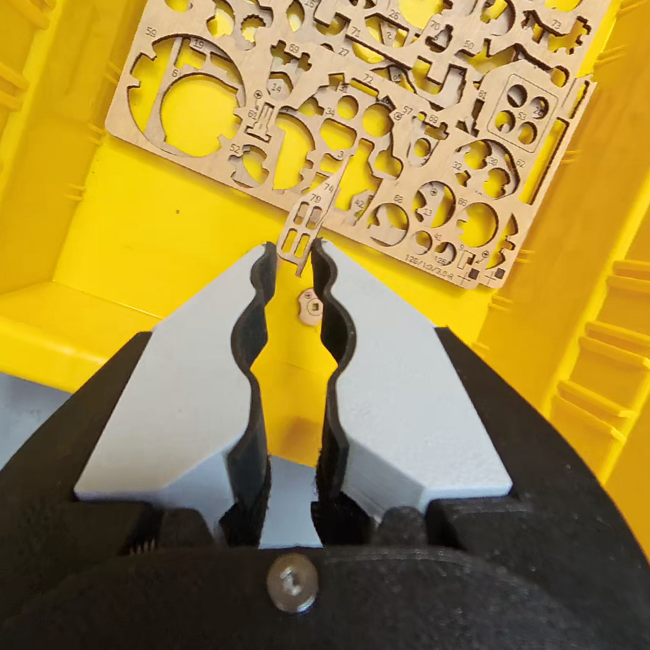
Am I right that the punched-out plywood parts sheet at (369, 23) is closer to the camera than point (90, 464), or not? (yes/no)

No

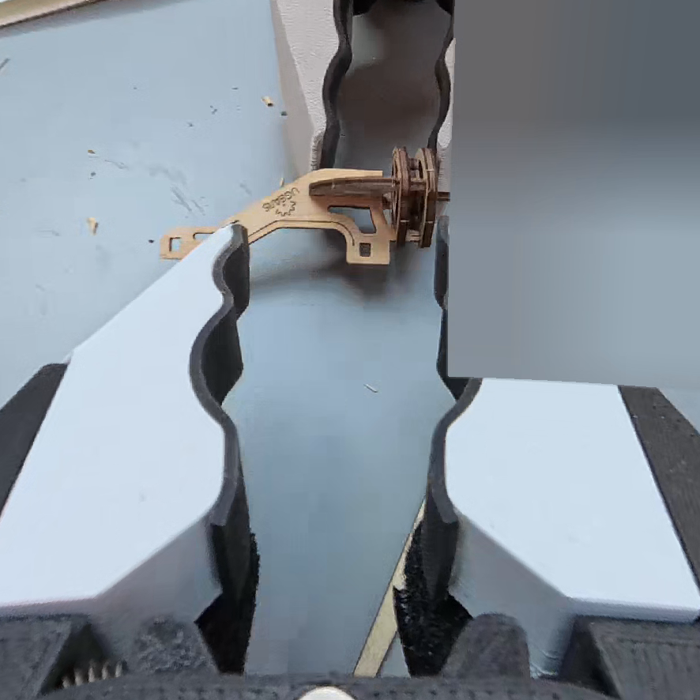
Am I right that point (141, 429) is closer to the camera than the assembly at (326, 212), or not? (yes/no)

Yes

